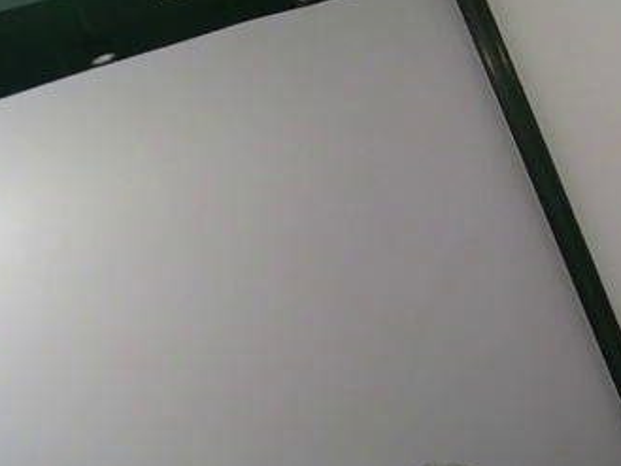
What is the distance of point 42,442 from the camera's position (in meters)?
0.799

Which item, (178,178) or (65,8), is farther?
(65,8)

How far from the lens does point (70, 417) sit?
2.658 feet

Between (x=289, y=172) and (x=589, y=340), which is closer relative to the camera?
(x=289, y=172)

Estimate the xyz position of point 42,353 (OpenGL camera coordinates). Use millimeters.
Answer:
(-280, -128, -809)

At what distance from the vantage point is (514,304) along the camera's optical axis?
40.03 inches

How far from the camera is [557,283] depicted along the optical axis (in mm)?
1048

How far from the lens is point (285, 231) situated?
0.914m

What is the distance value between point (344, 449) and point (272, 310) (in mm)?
196

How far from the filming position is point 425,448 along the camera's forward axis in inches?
37.16

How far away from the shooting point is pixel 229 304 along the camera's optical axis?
2.887 feet

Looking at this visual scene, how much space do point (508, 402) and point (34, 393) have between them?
1.961 ft

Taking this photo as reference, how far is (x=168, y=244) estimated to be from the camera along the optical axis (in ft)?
2.840

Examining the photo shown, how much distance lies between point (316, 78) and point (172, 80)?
178 millimetres

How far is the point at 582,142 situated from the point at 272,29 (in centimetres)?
43.1

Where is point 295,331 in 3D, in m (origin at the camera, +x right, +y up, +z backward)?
(-0.017, -0.120, -0.903)

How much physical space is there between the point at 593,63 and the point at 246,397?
0.589 meters

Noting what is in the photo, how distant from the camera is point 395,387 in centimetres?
93.9

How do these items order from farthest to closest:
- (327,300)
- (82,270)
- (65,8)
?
1. (65,8)
2. (327,300)
3. (82,270)

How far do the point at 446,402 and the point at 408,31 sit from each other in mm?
503

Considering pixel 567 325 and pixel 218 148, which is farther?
pixel 567 325

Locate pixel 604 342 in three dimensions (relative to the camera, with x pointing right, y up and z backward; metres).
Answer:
(0.436, -0.162, -1.047)

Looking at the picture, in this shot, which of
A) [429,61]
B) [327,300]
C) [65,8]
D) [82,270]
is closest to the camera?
[82,270]
